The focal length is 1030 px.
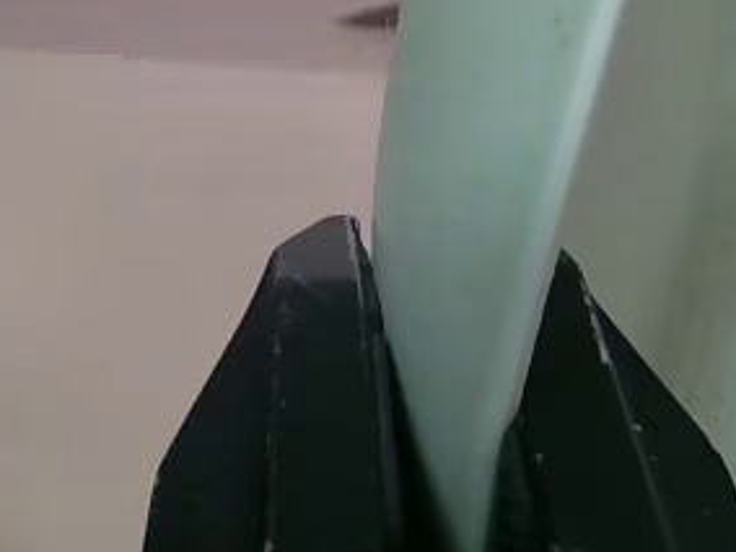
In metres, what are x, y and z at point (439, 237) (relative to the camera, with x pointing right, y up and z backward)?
(0.004, 0.003, -0.066)

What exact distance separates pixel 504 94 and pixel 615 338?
1.9 centimetres

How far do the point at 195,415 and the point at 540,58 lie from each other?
0.101ft

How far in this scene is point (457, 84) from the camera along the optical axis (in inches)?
2.53

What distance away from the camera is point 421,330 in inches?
2.64

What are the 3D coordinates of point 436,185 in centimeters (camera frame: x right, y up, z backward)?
(0.4, 0.6, -6.6)

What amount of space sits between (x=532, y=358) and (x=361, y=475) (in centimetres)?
1.4

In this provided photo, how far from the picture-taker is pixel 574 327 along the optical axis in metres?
0.069

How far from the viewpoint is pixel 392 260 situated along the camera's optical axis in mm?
70

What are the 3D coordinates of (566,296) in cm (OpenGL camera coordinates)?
(1.3, -0.1, -7.2)

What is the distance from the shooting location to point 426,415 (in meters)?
0.067

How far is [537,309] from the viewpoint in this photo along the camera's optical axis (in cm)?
6.4

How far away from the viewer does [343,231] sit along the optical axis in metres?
0.079

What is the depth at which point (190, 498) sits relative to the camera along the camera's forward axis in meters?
0.061

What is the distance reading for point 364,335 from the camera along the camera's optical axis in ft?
0.224
